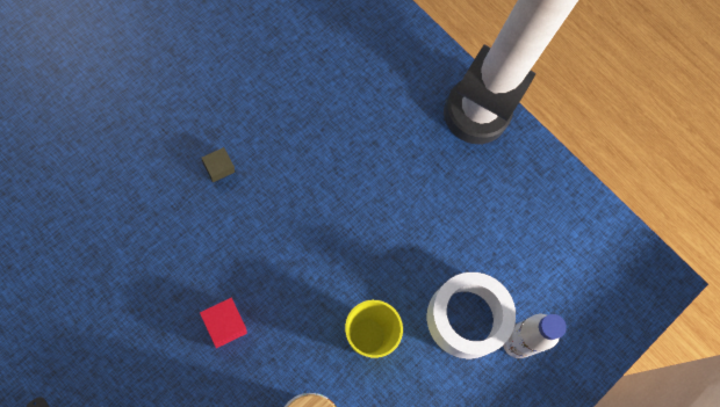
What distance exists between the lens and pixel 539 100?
2031mm

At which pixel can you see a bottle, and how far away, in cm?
(534, 335), 102.3 cm

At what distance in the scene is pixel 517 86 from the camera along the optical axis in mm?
1089

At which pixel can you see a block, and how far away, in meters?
(217, 165), 1.138 meters

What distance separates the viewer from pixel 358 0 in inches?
49.88

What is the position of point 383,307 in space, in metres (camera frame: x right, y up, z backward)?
(0.031, -0.136, -1.065)

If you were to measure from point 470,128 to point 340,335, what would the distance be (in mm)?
350

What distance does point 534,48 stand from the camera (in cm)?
97.5

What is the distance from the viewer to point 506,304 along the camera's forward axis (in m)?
1.10

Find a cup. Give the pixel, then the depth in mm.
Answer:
(374, 328), 1116 mm

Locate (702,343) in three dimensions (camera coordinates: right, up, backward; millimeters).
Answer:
(772, -318, -1895)

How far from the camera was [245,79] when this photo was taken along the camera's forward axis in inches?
47.53

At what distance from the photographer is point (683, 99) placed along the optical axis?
2.08m

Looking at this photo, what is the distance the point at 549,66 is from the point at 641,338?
3.434 feet

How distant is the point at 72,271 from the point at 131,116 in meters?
0.24

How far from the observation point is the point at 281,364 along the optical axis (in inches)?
42.98

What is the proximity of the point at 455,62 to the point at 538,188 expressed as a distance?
9.00 inches
